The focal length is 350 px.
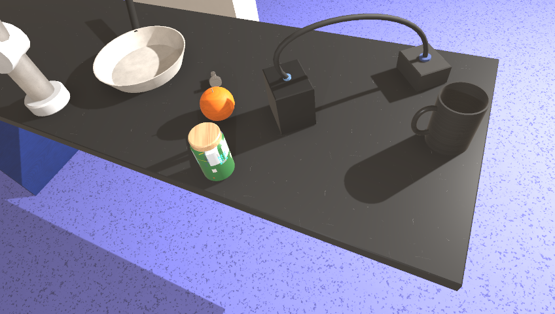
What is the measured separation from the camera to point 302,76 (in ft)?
2.222

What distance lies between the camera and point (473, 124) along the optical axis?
0.582m

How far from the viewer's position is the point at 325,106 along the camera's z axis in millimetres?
764

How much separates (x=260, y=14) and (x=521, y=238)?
2.026 m

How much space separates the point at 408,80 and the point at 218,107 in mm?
419

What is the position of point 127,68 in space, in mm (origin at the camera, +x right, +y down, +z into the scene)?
(-400, -236, 930)

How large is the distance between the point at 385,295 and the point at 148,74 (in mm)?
1080

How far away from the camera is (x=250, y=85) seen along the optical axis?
2.739ft

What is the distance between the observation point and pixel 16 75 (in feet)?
2.562

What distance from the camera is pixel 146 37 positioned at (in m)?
0.973

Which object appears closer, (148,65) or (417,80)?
(417,80)

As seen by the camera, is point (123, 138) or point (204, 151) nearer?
point (204, 151)

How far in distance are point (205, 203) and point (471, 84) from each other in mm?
1241

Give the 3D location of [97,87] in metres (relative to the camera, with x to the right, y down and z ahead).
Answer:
(-0.467, -0.181, 0.905)

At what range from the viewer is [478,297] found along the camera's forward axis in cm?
122.4

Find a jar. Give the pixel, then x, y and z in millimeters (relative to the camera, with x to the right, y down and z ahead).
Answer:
(211, 151), at (-114, -10, 607)

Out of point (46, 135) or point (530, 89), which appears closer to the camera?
point (46, 135)

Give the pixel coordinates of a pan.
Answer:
(140, 57)

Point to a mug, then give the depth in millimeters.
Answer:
(450, 123), 589 millimeters

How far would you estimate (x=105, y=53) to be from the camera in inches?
36.53

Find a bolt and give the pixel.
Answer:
[214,80]
